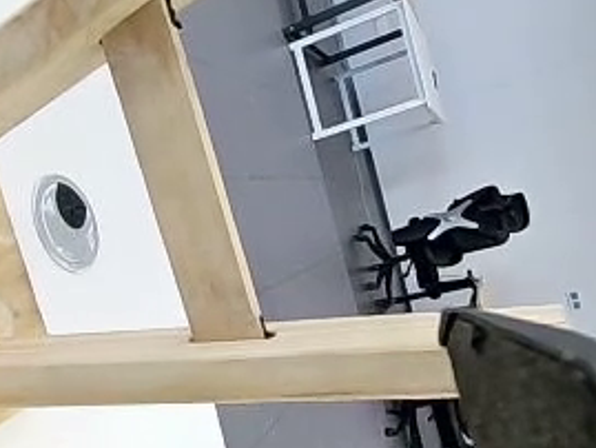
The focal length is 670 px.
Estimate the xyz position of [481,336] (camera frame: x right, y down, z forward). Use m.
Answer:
(0.024, 0.015, 0.092)

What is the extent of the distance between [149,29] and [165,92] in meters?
0.018

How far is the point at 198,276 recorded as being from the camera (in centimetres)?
20.5

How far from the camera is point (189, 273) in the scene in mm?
206

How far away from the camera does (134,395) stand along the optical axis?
20.1 cm

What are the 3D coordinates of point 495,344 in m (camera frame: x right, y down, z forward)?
(0.025, 0.016, 0.088)

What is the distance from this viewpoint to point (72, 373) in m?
0.208

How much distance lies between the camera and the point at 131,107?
19.9cm

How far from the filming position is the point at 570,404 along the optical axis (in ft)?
0.237

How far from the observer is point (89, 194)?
0.336 meters

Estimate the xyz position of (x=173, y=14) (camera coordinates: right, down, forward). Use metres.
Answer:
(-0.036, -0.060, 0.192)

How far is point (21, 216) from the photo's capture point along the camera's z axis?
286 millimetres

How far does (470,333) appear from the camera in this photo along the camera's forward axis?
0.311 feet
